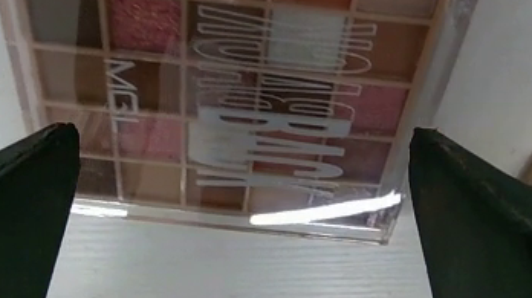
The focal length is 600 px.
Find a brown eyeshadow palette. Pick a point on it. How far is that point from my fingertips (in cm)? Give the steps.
Where the fingertips would meet: pixel (240, 139), depth ≈ 14.9 cm
Brown eyeshadow palette: pixel (245, 58), depth ≈ 14.7 cm
Ahead = object depth - fingertip depth = 14.7 - 14.9 = -0.2 cm
Right of the fingertips ≈ 0.1 cm
Down from the fingertips ≈ -2.0 cm
Straight-line distance = √(ahead² + right² + down²) = √((-0.2)² + 0.1² + (-2.0)²) = 2.0 cm
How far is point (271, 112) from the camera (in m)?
0.157
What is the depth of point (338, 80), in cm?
14.9
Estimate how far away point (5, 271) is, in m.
0.109
